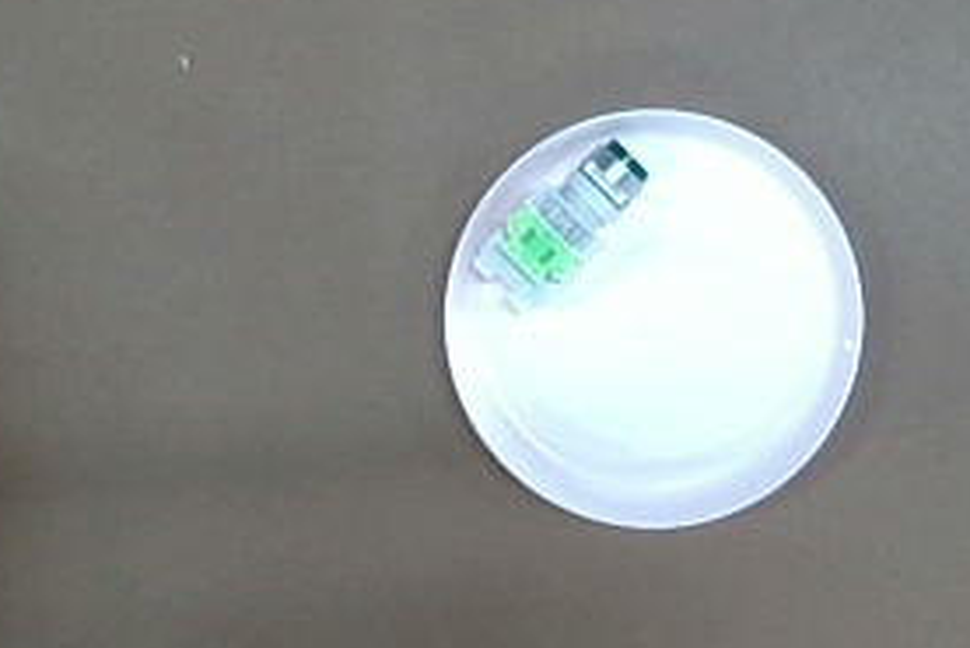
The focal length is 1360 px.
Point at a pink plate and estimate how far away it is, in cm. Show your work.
Pixel: (709, 415)
Edge pixels: (442, 320), (863, 320)
Apparent span = 863 - 442 = 421 px
Physical span: about 18.6 cm
Distance from the camera = focal length * physical span / apparent span = 1360 * 18.6 / 421 = 60.1 cm
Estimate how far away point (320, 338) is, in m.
0.62
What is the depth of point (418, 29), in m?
0.60
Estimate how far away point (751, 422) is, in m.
0.61
